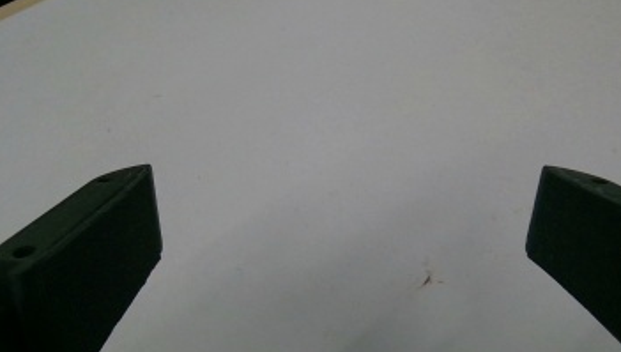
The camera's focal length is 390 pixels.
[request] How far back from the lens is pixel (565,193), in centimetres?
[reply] 8.4
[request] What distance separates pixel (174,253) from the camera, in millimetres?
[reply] 173
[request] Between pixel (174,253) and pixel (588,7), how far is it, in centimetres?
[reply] 26.3
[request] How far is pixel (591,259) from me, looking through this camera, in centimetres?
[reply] 7.9
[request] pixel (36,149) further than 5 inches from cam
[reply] yep
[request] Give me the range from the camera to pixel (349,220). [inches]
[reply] 6.6
